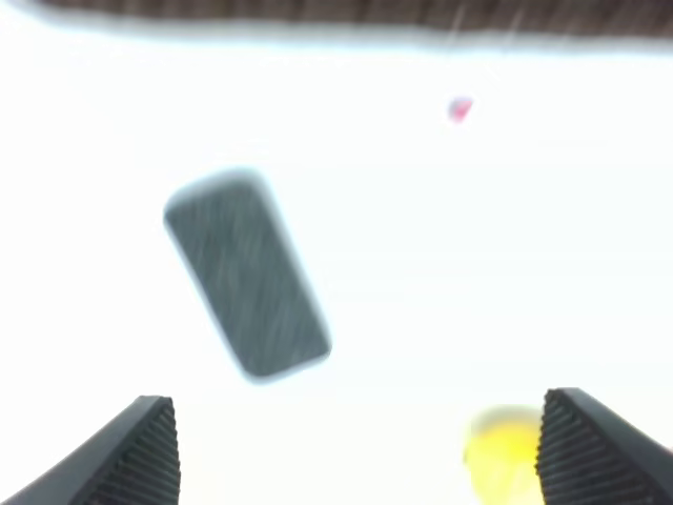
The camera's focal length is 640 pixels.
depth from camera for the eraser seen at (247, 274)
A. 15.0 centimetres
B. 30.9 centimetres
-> B.
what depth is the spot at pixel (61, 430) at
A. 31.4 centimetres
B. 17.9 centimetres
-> A.
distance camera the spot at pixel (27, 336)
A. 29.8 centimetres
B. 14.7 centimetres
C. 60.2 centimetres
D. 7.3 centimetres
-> A.
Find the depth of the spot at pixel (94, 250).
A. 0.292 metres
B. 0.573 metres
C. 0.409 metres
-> A.
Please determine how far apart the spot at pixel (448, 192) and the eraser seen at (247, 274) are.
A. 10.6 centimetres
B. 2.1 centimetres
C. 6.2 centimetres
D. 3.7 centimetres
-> A.
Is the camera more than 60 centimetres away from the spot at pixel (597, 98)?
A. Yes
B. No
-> B.
